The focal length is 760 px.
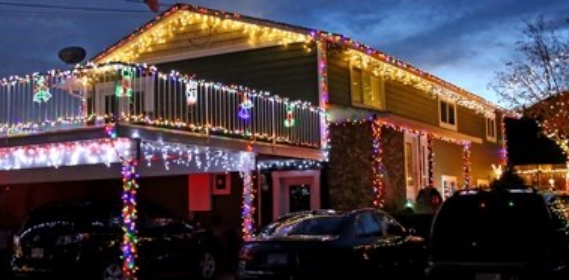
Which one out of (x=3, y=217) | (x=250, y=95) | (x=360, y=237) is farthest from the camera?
(x=3, y=217)

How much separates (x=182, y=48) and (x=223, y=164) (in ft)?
18.7

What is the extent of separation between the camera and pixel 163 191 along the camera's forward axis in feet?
61.1

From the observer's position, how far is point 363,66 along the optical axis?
67.7 feet

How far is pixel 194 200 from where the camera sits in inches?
706

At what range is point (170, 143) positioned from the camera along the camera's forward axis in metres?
12.6

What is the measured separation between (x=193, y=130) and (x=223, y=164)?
2.88 metres

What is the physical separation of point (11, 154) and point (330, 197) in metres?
7.87

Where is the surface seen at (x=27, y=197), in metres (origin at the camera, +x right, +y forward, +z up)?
(-6.50, 18.84, -1.47)

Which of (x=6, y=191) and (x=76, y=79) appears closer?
(x=76, y=79)

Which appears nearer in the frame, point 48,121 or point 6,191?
point 48,121

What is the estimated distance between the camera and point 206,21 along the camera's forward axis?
20018 mm

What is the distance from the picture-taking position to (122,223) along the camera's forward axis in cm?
1293

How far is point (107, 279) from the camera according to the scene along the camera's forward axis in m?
12.7

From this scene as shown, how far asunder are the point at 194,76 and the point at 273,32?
8.97 feet

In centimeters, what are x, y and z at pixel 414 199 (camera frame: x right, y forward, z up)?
(326, 1970, -150)

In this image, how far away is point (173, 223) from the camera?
1414 centimetres

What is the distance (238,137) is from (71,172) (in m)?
5.52

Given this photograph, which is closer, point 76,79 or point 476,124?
point 76,79

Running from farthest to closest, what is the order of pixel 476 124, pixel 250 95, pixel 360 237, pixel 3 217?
pixel 476 124
pixel 3 217
pixel 250 95
pixel 360 237

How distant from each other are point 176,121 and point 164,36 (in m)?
8.57

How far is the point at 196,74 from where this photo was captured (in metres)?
20.4

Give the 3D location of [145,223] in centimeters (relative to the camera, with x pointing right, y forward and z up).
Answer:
(-248, 1348, -149)
